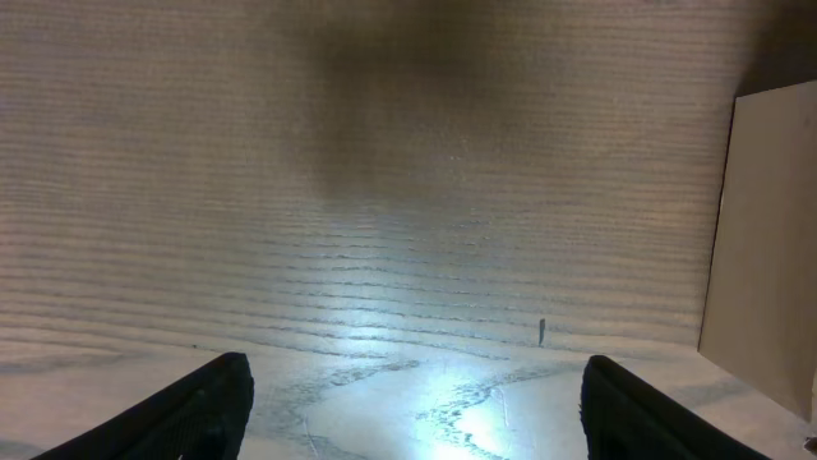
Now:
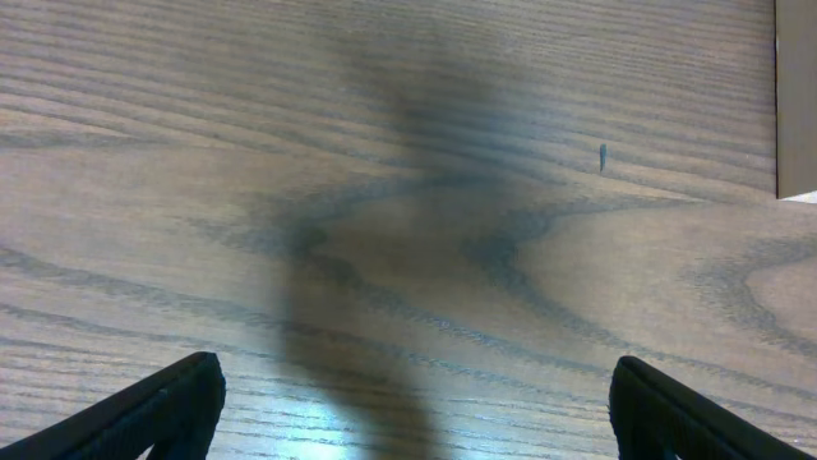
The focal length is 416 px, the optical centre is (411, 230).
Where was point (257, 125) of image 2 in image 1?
[228, 334]
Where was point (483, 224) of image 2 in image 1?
[435, 398]
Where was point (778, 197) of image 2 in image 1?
[699, 350]
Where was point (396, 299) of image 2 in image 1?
out of view
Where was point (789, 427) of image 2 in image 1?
out of view
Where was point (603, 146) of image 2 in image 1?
[542, 320]
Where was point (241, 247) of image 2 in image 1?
hidden
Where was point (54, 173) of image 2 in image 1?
[66, 390]
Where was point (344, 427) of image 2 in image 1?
out of view
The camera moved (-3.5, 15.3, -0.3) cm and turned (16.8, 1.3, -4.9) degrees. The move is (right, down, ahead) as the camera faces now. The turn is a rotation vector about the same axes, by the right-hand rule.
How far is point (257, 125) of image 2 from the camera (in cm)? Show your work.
In image 1: (228, 334)
Lens distortion: small
Without the rotation = (228, 334) rotated by (-16.8, -1.3, 4.9) degrees = (178, 460)
Disparity in y = 460 − 125 = 335 px
Pixels from centre = 460 − 230 = 230 px
Depth = (focal length × move down − pixels from centre × move ahead) / disparity = (416 × 15.3 − 230 × (-0.3)) / 335 = (6364.8 − (-69)) / 335 = 6433.8 / 335 = 19.2 cm
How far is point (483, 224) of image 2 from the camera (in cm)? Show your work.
In image 1: (435, 398)
Lens distortion: small
Without the rotation = (435, 398) rotated by (-16.8, -1.3, 4.9) degrees = (406, 565)
Disparity in y = 565 − 224 = 341 px
Pixels from centre = 565 − 230 = 335 px
Depth = (focal length × move down − pixels from centre × move ahead) / disparity = (416 × 15.3 − 335 × (-0.3)) / 341 = (6364.8 − (-100.5)) / 341 = 6465.3 / 341 = 19.0 cm
